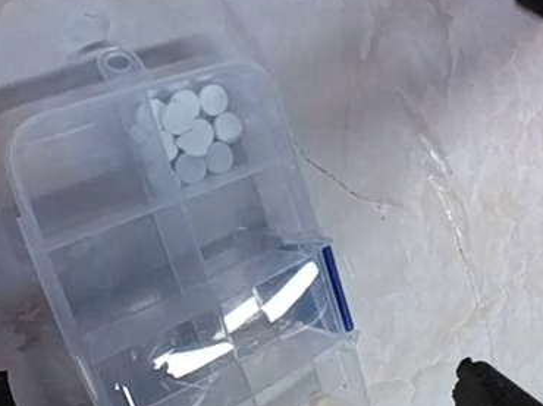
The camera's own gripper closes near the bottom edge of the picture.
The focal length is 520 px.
The forward distance from the fingertips along the tool axis to the lid is 4.2 cm.
In this image, the lid sits on the gripper's left.
